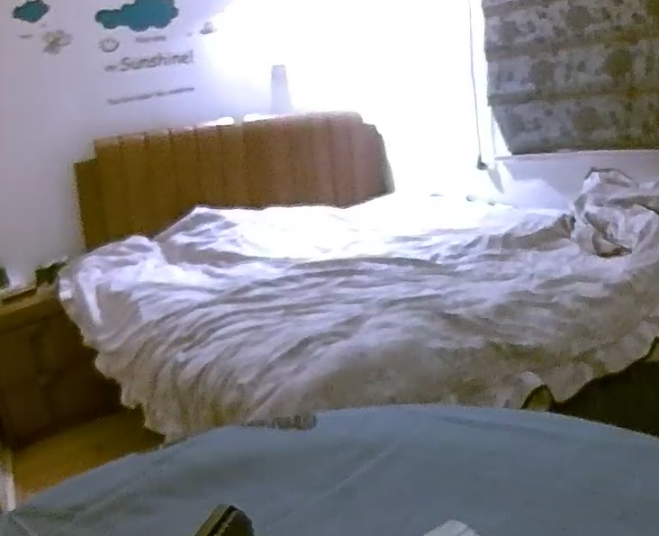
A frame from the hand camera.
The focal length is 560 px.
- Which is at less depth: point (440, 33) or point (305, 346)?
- Point (305, 346)
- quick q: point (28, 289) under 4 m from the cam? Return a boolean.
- True
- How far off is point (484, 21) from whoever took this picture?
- About 2.23 m
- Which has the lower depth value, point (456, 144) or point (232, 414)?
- Point (232, 414)
